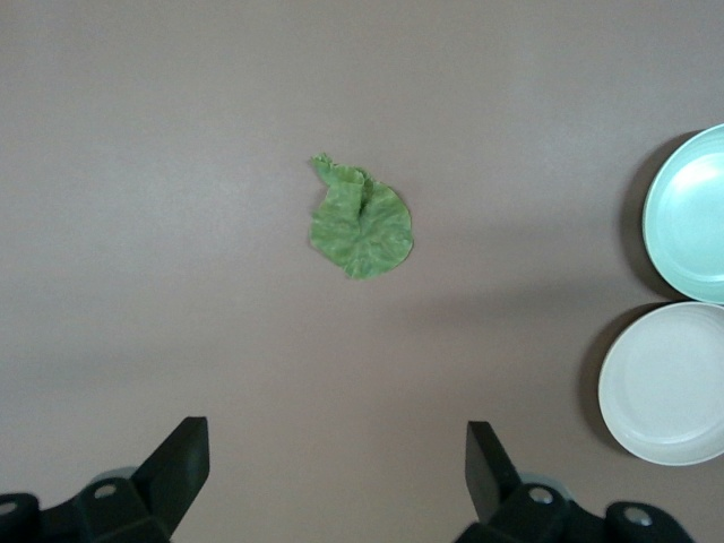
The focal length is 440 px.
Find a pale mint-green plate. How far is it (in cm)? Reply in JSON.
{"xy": [689, 215], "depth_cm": 48.9}
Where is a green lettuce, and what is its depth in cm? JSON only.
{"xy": [362, 222], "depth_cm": 48.7}
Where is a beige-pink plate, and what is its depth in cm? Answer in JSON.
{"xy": [668, 386], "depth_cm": 51.8}
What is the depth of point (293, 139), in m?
0.481
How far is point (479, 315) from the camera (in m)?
0.512
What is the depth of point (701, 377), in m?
0.516
